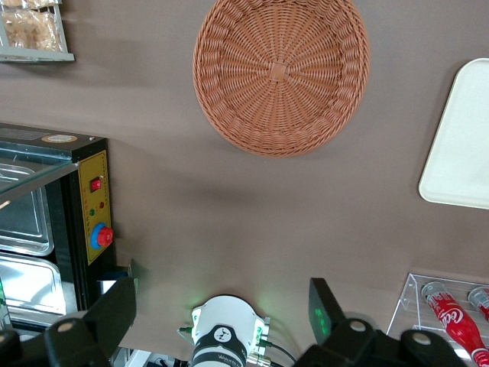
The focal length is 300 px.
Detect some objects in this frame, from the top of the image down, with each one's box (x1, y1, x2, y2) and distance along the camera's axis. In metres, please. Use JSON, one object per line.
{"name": "round wicker tray", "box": [193, 0, 370, 157], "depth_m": 0.541}
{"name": "packaged bread", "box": [2, 9, 35, 48], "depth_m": 0.528}
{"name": "packaged bread", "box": [32, 11, 65, 52], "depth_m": 0.534}
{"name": "white rectangular tray", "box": [419, 59, 489, 209], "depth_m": 0.568}
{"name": "black oven", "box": [0, 123, 115, 330], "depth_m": 0.580}
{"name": "silver metal tray", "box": [0, 158, 53, 256], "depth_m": 0.616}
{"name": "silver metal tray", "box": [0, 254, 66, 319], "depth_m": 0.671}
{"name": "clear plastic bin", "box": [387, 274, 489, 367], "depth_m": 0.698}
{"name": "red soda bottle", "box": [421, 281, 489, 367], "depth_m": 0.570}

